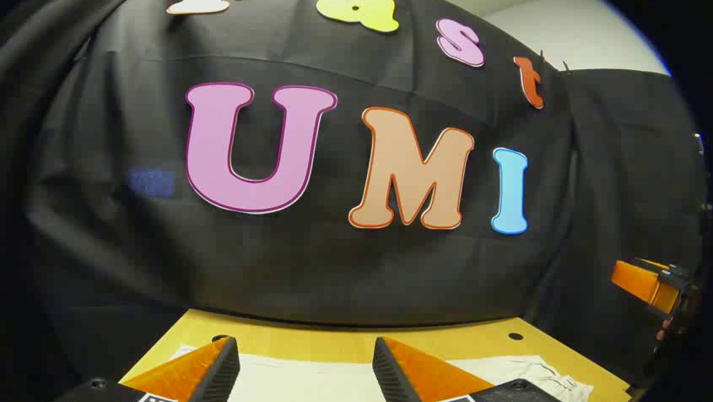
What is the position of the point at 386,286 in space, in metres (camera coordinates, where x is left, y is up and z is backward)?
(-0.082, -0.239, -0.641)

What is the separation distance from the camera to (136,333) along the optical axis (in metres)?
0.456

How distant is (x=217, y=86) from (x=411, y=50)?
527mm

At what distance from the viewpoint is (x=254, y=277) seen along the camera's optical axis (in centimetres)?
56.5

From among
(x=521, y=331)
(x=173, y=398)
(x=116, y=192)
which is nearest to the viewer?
(x=173, y=398)

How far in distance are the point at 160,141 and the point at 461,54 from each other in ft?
2.939

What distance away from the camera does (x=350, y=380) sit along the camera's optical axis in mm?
424

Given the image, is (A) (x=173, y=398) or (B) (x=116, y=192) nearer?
(A) (x=173, y=398)

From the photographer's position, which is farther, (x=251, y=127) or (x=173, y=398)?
(x=251, y=127)

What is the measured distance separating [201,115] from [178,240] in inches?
13.14

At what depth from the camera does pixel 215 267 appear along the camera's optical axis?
21.31 inches

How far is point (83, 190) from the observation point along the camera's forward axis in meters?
0.400

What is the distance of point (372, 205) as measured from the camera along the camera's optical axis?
0.607 metres

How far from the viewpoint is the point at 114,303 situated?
0.441 metres

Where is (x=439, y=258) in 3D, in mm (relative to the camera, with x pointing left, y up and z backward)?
(-220, -165, -668)

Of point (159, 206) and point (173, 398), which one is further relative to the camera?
point (159, 206)

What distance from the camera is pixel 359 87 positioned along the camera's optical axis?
23.91 inches

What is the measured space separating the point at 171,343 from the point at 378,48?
3.177 ft

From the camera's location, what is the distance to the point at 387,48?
63.4cm

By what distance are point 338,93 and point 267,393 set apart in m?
0.724

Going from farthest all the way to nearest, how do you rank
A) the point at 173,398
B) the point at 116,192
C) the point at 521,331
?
the point at 521,331, the point at 116,192, the point at 173,398

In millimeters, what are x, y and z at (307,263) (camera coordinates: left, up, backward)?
(110, -163, -591)

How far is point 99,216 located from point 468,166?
0.968 metres
